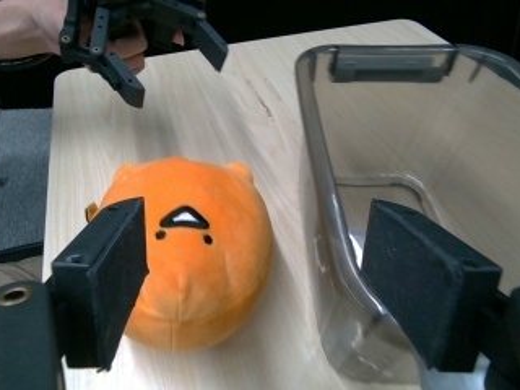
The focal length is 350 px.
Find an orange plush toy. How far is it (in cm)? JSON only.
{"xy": [210, 234], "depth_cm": 20.0}
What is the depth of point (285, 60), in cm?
52.8
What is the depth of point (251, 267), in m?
0.210
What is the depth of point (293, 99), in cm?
46.0
